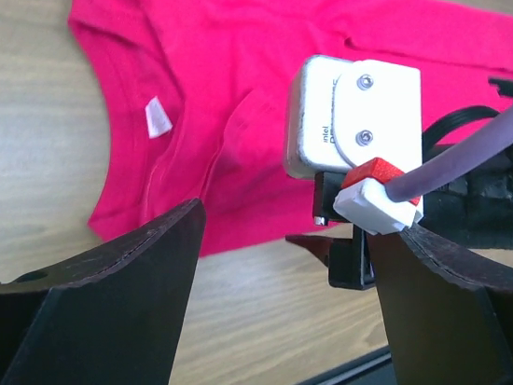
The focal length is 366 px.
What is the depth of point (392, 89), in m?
0.123
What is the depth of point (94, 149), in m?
0.272
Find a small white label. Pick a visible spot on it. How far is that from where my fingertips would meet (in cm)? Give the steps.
Where the fingertips would meet: pixel (283, 206), depth ≈ 14.9 cm
Small white label: pixel (158, 116), depth ≈ 28.7 cm
Forward = object depth - fingertip depth = 28.7 - 14.9 = 13.8 cm
Right of the fingertips ≈ -10.5 cm
Down from the fingertips ≈ -5.5 cm
Straight-line distance = √(forward² + right² + down²) = √(13.8² + (-10.5)² + (-5.5)²) = 18.2 cm
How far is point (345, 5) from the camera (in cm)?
40.2
